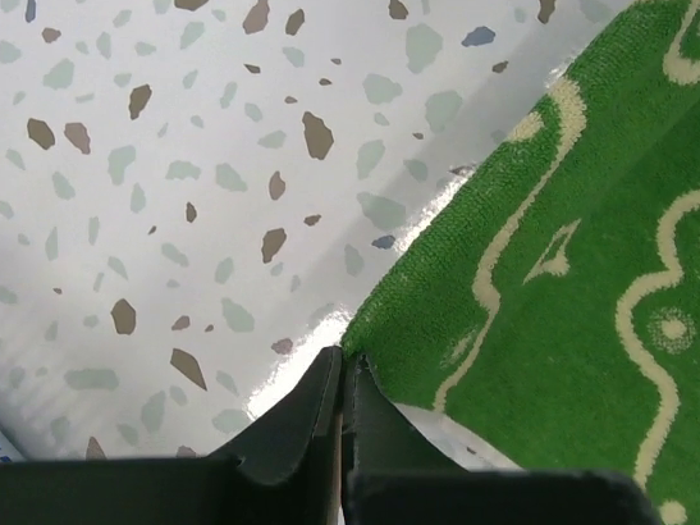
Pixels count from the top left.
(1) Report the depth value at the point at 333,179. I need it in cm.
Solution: It's 25.1 cm away.
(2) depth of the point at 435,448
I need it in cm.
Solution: 7.6 cm, roughly.
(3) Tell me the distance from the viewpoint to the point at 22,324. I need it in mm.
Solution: Depth: 281 mm.
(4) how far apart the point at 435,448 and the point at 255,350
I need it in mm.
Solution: Straight line: 191 mm.
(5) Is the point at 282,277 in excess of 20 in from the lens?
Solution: No
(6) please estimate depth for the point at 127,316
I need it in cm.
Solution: Maybe 26.9 cm.
